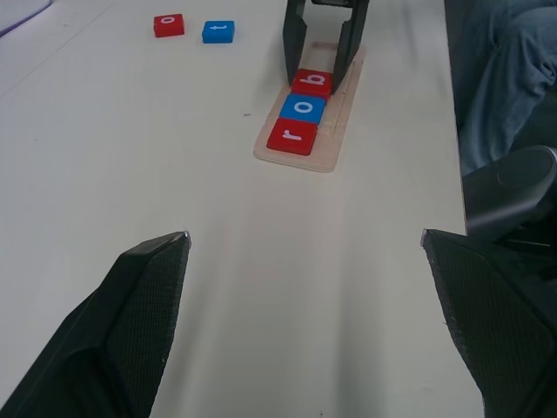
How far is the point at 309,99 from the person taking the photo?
0.275 m

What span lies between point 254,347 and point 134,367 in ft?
0.363

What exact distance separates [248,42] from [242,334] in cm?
28.4

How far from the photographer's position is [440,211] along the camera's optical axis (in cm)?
21.4

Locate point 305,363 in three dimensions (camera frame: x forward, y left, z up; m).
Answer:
(0.165, -0.012, -0.073)

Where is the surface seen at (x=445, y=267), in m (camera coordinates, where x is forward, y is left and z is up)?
(0.090, -0.044, -0.015)

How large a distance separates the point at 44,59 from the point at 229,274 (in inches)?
12.04

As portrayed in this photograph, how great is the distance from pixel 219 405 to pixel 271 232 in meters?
0.095

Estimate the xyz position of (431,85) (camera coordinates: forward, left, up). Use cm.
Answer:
(28.7, -12.8, 10.8)

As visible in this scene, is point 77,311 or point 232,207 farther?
point 232,207

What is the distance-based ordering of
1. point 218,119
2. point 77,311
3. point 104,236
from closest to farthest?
point 77,311 < point 104,236 < point 218,119

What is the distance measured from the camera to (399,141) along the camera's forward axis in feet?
0.816

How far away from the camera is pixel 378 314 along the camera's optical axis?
0.582 feet

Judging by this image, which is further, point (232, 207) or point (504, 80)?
point (504, 80)

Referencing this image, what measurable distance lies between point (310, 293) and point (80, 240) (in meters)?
0.141

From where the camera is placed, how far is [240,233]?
0.207 metres

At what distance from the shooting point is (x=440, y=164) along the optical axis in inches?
9.30

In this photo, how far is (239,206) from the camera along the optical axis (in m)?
0.219

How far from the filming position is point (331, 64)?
0.310 meters

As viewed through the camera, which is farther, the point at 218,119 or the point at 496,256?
the point at 218,119

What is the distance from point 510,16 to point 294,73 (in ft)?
2.346

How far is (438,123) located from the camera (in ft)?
0.854

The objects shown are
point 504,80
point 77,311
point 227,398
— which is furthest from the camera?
point 504,80
